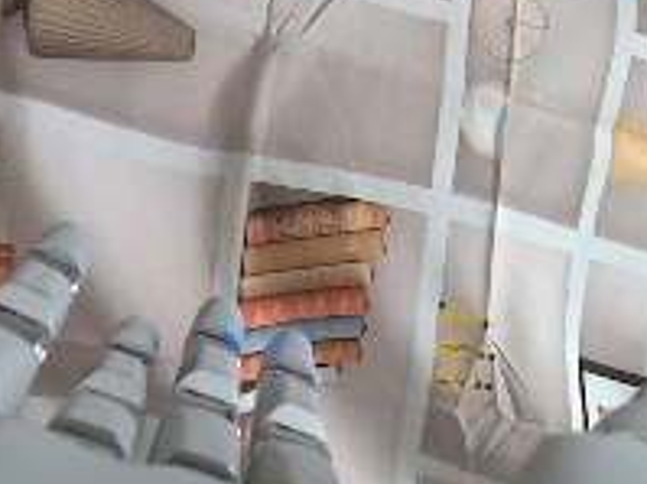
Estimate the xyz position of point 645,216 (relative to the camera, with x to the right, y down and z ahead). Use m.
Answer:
(0.268, -0.017, 0.639)

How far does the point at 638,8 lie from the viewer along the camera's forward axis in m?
0.646

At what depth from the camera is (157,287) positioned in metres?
0.514

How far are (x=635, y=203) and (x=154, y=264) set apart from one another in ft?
1.323

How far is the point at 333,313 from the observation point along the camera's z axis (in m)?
0.550

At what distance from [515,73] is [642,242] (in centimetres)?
17.4

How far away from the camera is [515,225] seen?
582 mm

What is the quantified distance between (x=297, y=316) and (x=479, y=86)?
0.724 feet

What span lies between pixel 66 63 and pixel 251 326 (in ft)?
0.724

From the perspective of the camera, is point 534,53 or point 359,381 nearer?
point 359,381

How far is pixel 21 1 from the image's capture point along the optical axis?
1.607ft

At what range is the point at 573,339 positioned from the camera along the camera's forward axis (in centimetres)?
60.2

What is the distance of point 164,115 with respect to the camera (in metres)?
0.535

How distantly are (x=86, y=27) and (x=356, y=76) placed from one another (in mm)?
202

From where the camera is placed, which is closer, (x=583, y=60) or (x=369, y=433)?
(x=369, y=433)

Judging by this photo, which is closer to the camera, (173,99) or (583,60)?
(173,99)

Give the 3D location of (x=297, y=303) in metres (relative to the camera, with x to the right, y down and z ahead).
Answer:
(-0.022, 0.045, 0.550)

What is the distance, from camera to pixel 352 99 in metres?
0.565

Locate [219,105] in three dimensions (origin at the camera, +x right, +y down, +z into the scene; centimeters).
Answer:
(-8.1, -9.3, 54.9)

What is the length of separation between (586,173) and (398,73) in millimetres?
175

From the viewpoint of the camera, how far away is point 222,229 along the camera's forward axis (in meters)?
0.542
